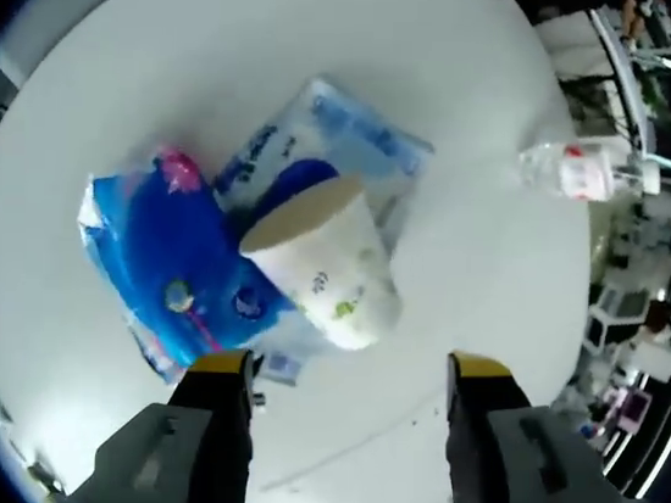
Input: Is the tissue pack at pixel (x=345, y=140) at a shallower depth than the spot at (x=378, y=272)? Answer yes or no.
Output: no
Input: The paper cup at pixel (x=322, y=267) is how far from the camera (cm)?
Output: It's roughly 10.6 cm from the lens.
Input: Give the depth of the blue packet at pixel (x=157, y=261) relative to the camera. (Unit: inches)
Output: Roughly 4.8 in.
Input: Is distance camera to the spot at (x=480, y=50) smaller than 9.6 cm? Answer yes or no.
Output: no
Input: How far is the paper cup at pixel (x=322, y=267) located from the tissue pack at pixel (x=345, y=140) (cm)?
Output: About 10.5 cm, straight-line.
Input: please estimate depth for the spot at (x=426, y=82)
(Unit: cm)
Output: Close to 18.3 cm.
